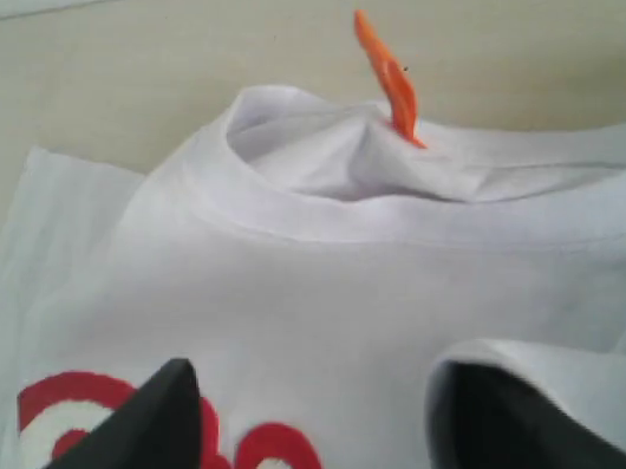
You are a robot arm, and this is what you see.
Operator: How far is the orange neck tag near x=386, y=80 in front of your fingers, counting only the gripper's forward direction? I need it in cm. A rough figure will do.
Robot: 5 cm from the fingertips.
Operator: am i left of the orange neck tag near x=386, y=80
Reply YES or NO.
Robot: YES
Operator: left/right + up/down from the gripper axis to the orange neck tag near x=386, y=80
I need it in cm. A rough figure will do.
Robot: It's 2 cm to the right and 6 cm up in the gripper's frame.
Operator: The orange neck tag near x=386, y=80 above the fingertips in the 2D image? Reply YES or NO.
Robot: YES.
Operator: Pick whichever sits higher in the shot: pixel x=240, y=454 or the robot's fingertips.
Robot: The robot's fingertips are higher in the shot.
